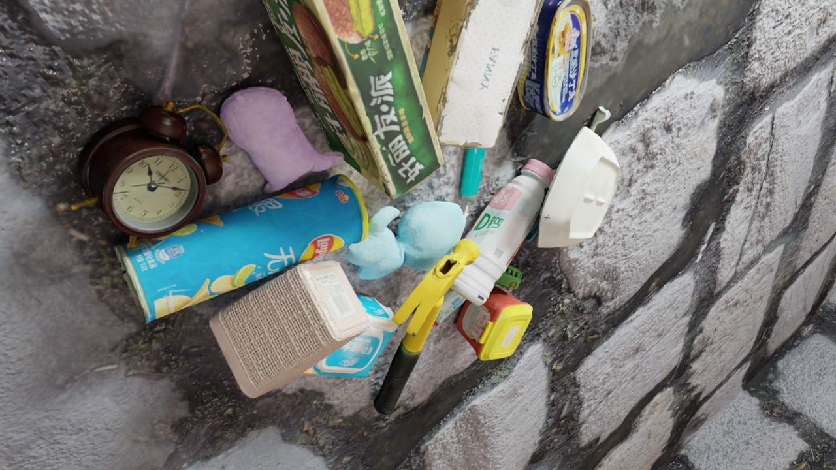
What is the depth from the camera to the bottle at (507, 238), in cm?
76.8
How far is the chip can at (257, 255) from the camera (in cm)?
54.1
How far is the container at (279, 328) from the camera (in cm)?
57.3
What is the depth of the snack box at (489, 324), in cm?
85.7
